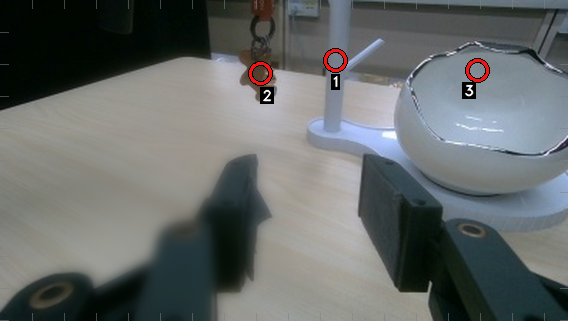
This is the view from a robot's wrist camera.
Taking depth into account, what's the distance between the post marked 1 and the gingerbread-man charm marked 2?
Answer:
About 3.2 inches, straight-line.
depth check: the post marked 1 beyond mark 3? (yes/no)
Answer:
yes
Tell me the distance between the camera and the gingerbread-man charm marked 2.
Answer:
The camera is 12.3 inches from the gingerbread-man charm marked 2.
